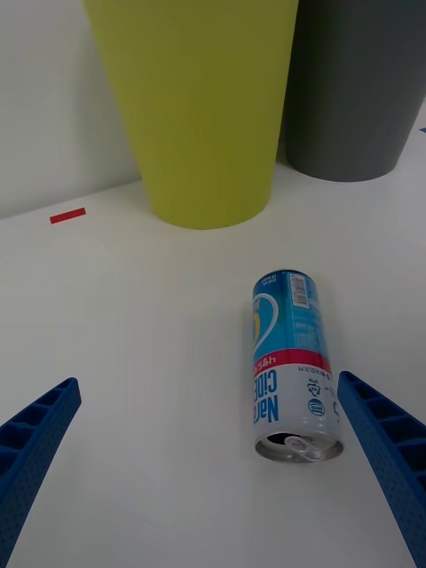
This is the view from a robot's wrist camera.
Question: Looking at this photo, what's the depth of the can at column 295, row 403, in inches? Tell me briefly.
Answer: The distance between the lens and the can at column 295, row 403 is 7.9 inches.

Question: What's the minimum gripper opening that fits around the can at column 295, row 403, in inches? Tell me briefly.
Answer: The can at column 295, row 403 measures 2.0 inches across.

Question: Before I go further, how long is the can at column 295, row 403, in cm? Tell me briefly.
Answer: The estimated length of the can at column 295, row 403 is 13.6 centimetres.

